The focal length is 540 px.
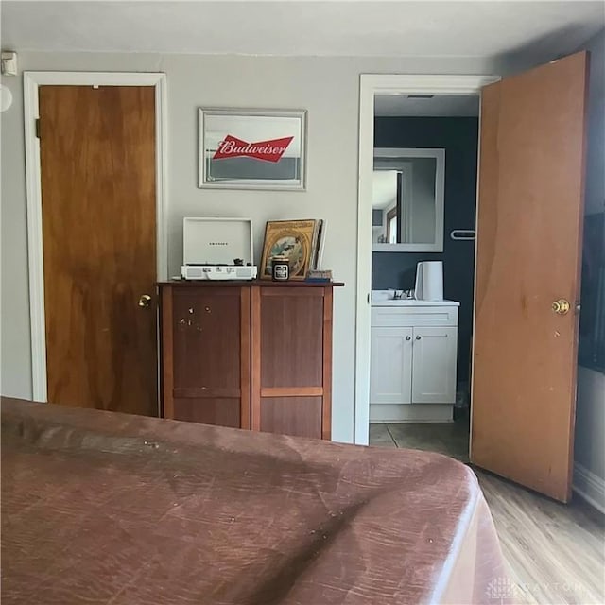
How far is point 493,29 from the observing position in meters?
2.50

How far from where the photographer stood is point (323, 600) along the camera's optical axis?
568 mm

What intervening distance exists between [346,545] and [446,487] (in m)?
0.26

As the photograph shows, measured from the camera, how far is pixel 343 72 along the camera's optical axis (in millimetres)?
2854

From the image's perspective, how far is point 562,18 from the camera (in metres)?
2.38

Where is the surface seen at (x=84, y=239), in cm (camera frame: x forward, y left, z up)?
(285, 116, 33)

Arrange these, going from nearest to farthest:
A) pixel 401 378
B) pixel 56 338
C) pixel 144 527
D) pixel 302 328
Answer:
pixel 144 527 < pixel 302 328 < pixel 56 338 < pixel 401 378

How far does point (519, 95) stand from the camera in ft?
8.64

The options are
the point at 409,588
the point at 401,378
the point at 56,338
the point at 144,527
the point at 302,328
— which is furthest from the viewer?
the point at 401,378

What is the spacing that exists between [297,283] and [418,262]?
194 centimetres

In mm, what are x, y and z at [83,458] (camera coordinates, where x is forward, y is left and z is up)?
(1059, 432, -309)

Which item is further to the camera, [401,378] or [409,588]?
[401,378]

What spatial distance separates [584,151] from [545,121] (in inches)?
10.0

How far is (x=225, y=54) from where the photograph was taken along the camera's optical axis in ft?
9.25

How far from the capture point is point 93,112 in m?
2.80

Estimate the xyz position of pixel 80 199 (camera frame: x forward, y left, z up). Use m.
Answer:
(2.84, 1.17, 0.54)

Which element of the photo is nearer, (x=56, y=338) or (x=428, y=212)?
(x=56, y=338)

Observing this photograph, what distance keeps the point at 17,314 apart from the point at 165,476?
7.55 ft

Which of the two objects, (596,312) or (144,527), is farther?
(596,312)

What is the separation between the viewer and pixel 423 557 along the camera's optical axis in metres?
0.66

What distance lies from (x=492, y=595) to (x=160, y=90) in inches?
107

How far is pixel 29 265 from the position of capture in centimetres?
284

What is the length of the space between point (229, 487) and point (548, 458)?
212cm
